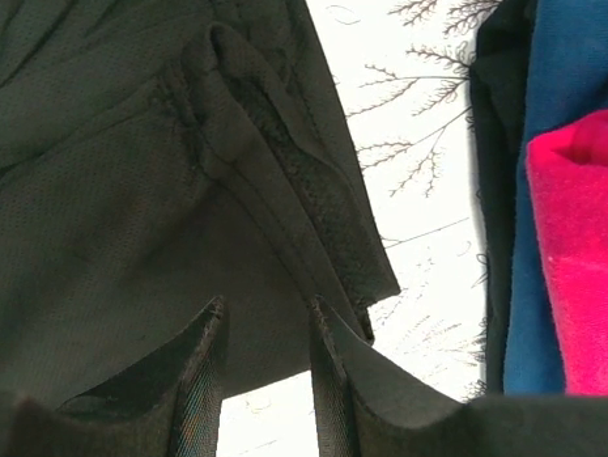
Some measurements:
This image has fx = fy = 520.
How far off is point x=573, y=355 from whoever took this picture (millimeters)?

149 mm

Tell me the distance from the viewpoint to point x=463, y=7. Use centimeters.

15.0 cm

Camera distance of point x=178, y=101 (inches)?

5.9 in

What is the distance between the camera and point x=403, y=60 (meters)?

0.154 m

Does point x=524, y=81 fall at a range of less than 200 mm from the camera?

yes

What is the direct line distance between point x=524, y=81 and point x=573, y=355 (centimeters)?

7.8 cm

